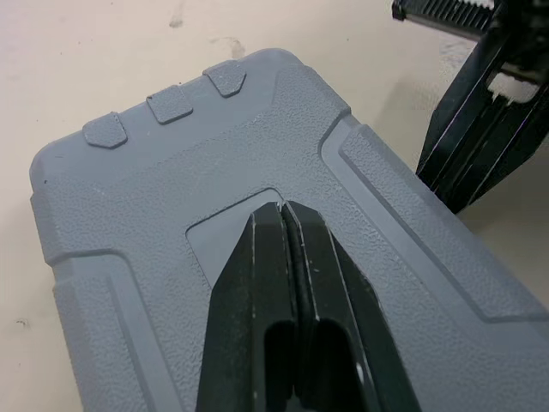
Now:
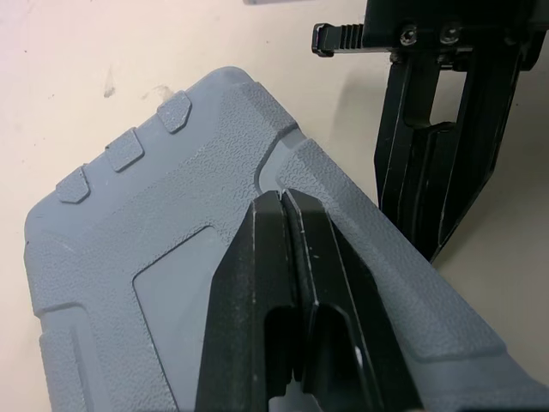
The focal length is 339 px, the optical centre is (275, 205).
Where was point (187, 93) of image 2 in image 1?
[241, 63]
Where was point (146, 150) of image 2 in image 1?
[195, 108]
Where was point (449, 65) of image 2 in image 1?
moved
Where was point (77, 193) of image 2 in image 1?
[112, 138]
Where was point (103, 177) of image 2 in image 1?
[144, 126]
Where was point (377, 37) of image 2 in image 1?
moved
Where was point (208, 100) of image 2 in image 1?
[266, 73]
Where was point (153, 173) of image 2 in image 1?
[198, 134]
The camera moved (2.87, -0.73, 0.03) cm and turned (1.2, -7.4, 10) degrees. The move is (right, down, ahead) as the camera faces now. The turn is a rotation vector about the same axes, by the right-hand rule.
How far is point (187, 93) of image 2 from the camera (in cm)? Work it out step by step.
Match in image 1: (241, 63)
Lens distortion: small
Corrected for the turn = (241, 63) rotated by (-1.2, 7.4, -10) degrees = (262, 77)
Disparity in x = 262 - 187 = 75 px
Pixels from centre = 262 - 275 = -13 px
Depth = (focal length · move right - pixels from centre · move ahead) / disparity = (339 · 2.87 - (-13) · 0.03) / 75 = (972.93 - (-0.39)) / 75 = 973.32 / 75 = 13.0 cm
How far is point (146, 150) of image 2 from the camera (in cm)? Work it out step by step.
Match in image 1: (195, 108)
Lens distortion: small
Corrected for the turn = (195, 108) rotated by (-1.2, 7.4, -10) degrees = (226, 129)
Disparity in x = 226 - 146 = 80 px
Pixels from centre = 226 - 275 = -49 px
Depth = (focal length · move right - pixels from centre · move ahead) / disparity = (339 · 2.87 - (-49) · 0.03) / 80 = (972.93 - (-1.47)) / 80 = 974.4 / 80 = 12.2 cm
